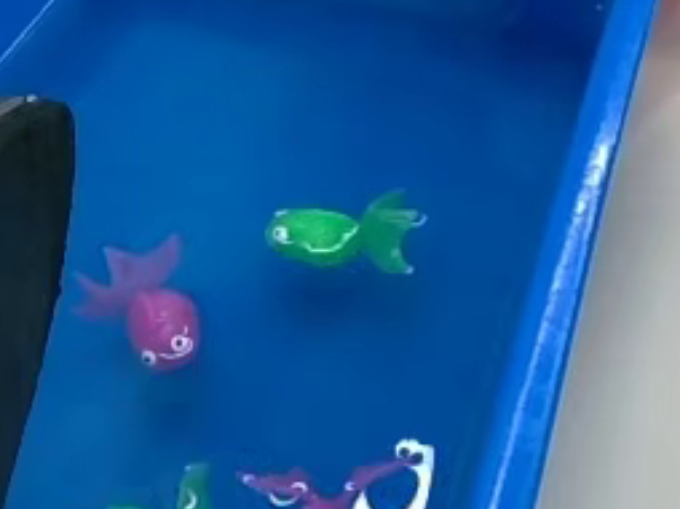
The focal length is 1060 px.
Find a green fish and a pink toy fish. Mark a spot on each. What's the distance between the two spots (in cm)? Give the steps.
Green fish: pixel (325, 239), depth ≈ 26.9 cm
Pink toy fish: pixel (159, 314), depth ≈ 25.3 cm
Difference in the image plane ≈ 4.3 cm
Depth difference = 26.9 − 25.3 = 1.6 cm
Straight-line distance = √(difference in the image plane² + depth difference²) = √(4.3² + 1.6²) = 4.6 cm
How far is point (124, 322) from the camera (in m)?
0.267
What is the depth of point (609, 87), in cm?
23.5
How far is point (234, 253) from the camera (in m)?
0.282
